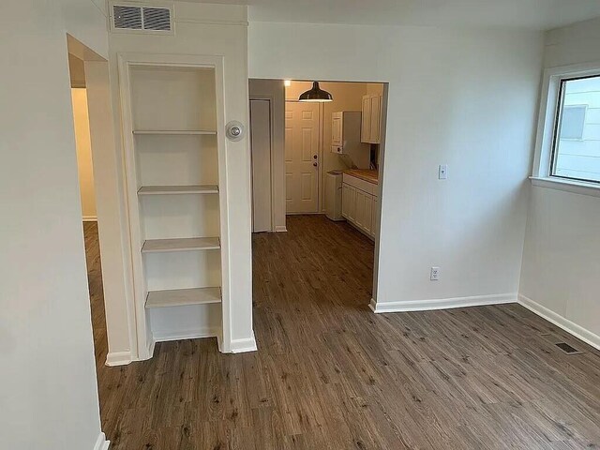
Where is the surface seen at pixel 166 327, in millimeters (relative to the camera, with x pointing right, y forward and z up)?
(-1037, 3494, -797)

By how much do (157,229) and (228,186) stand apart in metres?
0.67

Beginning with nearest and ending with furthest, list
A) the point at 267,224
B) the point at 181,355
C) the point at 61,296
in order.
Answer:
the point at 61,296 → the point at 181,355 → the point at 267,224

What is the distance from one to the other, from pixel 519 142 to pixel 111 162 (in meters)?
3.33

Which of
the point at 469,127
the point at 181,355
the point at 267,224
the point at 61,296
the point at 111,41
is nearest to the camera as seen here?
the point at 61,296

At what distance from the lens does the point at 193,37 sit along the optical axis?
286 cm

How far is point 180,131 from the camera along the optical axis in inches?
116

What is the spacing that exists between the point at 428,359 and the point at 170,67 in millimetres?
2675

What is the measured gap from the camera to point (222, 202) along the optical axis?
10.2 ft

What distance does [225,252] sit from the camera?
318 cm

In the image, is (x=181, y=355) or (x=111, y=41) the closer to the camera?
(x=111, y=41)

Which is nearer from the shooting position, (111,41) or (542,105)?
(111,41)

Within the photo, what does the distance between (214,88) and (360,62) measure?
47.9 inches

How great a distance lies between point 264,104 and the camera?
22.0 ft

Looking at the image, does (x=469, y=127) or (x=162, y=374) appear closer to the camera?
(x=162, y=374)

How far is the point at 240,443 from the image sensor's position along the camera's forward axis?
2.36m

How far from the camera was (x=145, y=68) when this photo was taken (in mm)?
2965

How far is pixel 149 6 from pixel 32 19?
1.48m

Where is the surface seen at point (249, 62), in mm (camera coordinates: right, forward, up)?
(-370, 3316, 1199)

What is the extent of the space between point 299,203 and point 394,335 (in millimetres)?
5093

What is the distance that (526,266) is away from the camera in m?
4.18

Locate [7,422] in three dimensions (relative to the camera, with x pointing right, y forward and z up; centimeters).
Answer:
(-81, 125, -55)

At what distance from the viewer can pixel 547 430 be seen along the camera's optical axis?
2.46 metres
